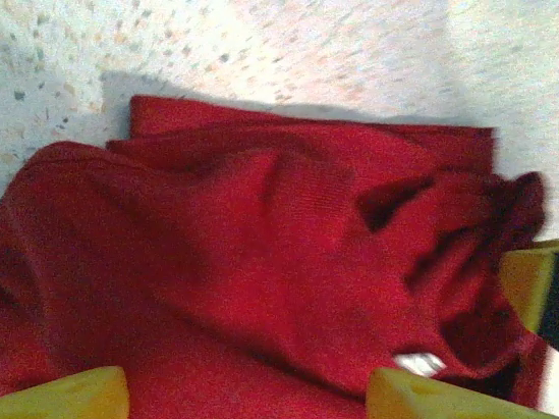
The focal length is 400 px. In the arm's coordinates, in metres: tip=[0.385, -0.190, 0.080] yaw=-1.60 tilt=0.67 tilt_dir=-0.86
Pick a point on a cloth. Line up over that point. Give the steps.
Cloth: at (221, 233)
Going straight down, the gripper lands at: (194, 353)
Error right in the picture ≈ 0.009 m
Error up in the picture ≈ 0.036 m
Picture right, in the arm's axes = (cos(yaw), sin(yaw)) = (cos(-1.60), sin(-1.60)) = (-0.029, -1.000)
Picture up, in the arm's axes = (-sin(yaw), cos(yaw)) = (1.000, -0.029)
Move = error right × picture right + error up × picture up = 0.009 × (-0.029, -1.000) + 0.036 × (1.000, -0.029) = (0.036, -0.010) m
Target = tip + move = (0.385, -0.190) + (0.036, -0.010) = (0.421, -0.200) m
Length of the move = √(0.036² + (-0.010)²) = 0.037 m
Lined up to begin with (within 0.02 m)? 0.037 ≥ 0.02, so no
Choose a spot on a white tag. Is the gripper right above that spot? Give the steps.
White tag: at (421, 362)
Going straight down, the gripper lands at: (194, 353)
Error right in the picture ≈ 0.096 m
Error up in the picture ≈ -0.016 m
Picture right, in the arm's axes = (cos(yaw), sin(yaw)) = (cos(-1.60), sin(-1.60)) = (-0.029, -1.000)
Picture up, in the arm's axes = (-sin(yaw), cos(yaw)) = (1.000, -0.029)
Move = error right × picture right + error up × picture up = 0.096 × (-0.029, -1.000) + (-0.016) × (1.000, -0.029) = (-0.019, -0.096) m
Target = tip + move = (0.385, -0.190) + (-0.019, -0.096) = (0.366, -0.286) m
Length of the move = √((-0.019)² + (-0.096)²) = 0.098 m
Lined up (within 0.02 m)? 0.098 ≥ 0.02, so no
